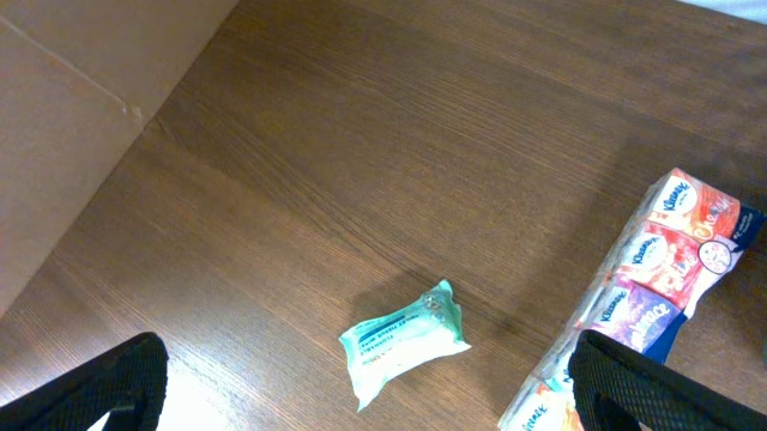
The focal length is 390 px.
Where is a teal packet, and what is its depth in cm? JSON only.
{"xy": [404, 339], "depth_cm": 33.6}
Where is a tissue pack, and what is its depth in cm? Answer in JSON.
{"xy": [653, 281], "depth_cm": 30.1}
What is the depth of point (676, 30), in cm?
42.0
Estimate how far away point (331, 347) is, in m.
0.391
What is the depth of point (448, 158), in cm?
42.6
